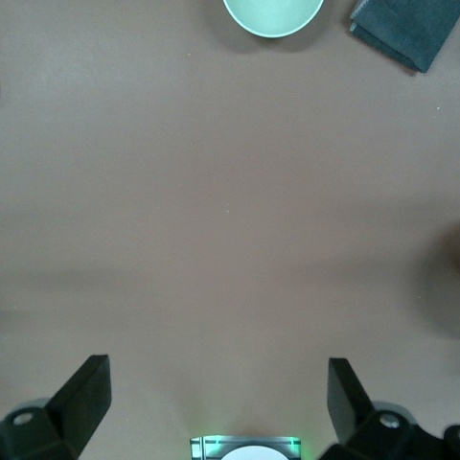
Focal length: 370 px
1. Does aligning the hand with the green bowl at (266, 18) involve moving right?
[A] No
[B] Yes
[B] Yes
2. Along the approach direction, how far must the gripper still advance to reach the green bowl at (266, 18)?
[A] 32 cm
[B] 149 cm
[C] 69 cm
[A] 32 cm
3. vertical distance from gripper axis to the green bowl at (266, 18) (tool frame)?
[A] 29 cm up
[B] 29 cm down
[A] 29 cm up
